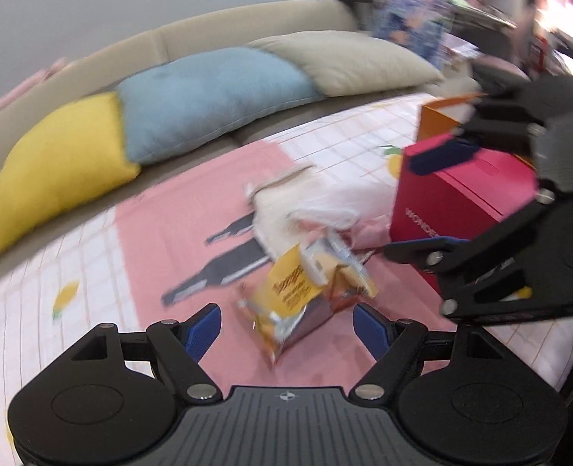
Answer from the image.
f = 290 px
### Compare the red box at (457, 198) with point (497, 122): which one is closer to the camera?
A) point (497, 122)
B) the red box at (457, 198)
A)

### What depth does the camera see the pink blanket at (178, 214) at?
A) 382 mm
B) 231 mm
A)

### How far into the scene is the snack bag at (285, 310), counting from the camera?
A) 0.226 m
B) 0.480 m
A)

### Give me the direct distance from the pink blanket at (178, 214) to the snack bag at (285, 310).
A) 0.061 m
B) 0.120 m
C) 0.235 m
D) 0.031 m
C)

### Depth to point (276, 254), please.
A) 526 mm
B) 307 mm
B)

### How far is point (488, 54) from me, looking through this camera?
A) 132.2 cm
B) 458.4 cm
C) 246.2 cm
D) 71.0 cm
A)

